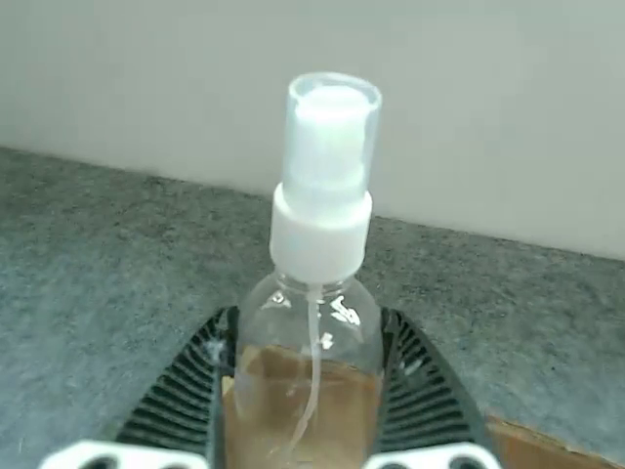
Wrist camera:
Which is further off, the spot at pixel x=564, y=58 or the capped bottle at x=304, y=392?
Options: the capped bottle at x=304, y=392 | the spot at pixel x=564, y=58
the spot at pixel x=564, y=58
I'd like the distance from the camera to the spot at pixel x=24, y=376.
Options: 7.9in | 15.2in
7.9in
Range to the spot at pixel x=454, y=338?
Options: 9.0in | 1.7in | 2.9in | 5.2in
9.0in
